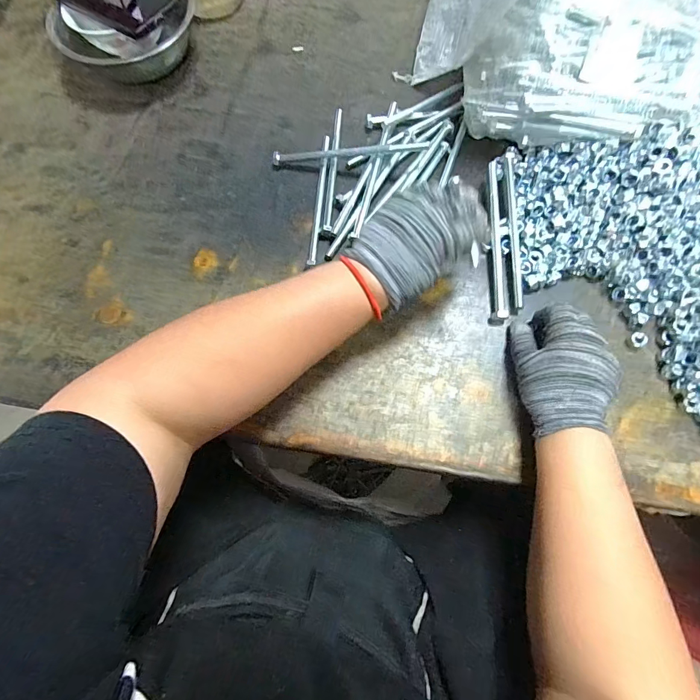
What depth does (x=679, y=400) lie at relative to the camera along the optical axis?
38.2 centimetres

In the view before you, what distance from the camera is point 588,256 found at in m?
0.416

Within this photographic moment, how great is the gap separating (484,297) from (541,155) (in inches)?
7.52

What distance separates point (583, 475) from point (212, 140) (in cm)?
56.6

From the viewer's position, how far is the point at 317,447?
38.9 centimetres

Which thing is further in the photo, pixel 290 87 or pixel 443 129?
pixel 290 87

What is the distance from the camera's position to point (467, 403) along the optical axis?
393 mm

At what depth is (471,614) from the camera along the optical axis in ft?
1.226

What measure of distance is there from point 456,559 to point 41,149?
0.727 meters

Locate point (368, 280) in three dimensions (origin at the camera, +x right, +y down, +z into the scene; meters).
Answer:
(0.016, -0.060, 0.336)

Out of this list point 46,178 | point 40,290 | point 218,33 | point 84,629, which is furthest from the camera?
point 218,33

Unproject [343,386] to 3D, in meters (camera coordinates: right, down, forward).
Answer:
(-0.007, 0.038, 0.404)

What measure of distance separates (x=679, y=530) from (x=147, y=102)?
1.132m

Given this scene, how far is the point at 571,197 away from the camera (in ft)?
1.420

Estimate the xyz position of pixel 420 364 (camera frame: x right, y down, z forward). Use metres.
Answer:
(0.074, 0.015, 0.407)

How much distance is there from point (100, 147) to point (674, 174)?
67.6 centimetres

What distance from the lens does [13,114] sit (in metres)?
0.530

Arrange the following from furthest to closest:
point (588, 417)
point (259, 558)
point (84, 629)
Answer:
1. point (259, 558)
2. point (588, 417)
3. point (84, 629)

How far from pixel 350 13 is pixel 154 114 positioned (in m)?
0.324

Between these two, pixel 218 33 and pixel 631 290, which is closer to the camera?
pixel 631 290

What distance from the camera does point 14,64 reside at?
563 mm

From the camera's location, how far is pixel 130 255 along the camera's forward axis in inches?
18.08
